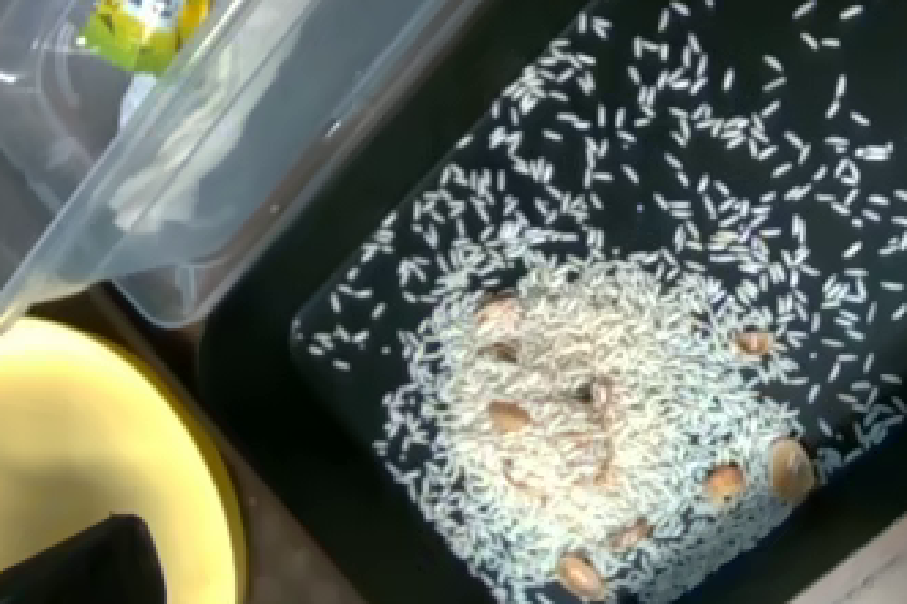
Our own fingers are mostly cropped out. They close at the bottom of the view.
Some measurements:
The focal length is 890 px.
Prompt: Depth of the yellow plate at pixel (31, 438) from the viewer, in cm?
Response: 36.4 cm

Prompt: Left or right of the claw is the yellow plate at pixel (31, 438)?
Response: left

